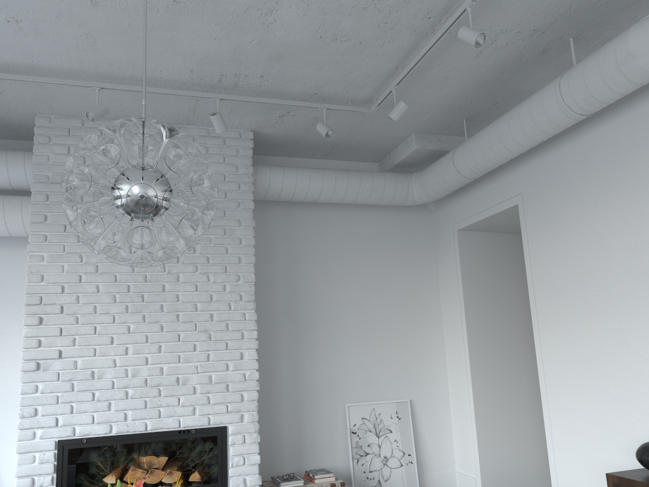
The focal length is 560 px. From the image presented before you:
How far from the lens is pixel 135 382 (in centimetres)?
408

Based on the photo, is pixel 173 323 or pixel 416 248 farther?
pixel 416 248

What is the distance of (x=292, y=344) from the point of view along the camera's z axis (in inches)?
200

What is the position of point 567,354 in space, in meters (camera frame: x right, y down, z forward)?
(1.71, 0.78, 3.95)

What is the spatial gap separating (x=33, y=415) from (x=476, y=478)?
12.0 feet

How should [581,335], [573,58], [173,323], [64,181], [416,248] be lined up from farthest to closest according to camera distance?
[416,248] → [173,323] → [581,335] → [573,58] → [64,181]

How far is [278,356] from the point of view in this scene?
198 inches

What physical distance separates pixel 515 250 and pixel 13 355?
4.55m

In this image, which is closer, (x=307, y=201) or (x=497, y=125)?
(x=497, y=125)

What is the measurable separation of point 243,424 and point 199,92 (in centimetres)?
246

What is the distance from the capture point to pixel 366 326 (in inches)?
210

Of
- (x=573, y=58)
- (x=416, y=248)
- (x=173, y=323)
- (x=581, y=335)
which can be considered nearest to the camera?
(x=573, y=58)

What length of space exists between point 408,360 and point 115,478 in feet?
9.03

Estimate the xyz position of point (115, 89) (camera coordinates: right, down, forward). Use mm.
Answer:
(-1406, -1039, 3784)

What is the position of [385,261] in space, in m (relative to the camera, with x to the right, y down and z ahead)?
(0.60, 0.18, 5.54)

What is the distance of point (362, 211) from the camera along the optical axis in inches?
220

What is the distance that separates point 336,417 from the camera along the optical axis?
5.08 meters

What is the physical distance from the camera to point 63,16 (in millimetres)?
3097

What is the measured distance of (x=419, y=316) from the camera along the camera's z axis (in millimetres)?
5532

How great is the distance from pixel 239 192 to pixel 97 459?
223 centimetres

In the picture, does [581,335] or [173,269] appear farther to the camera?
[173,269]

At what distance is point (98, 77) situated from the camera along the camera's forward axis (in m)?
3.76

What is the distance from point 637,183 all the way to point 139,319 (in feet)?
11.5
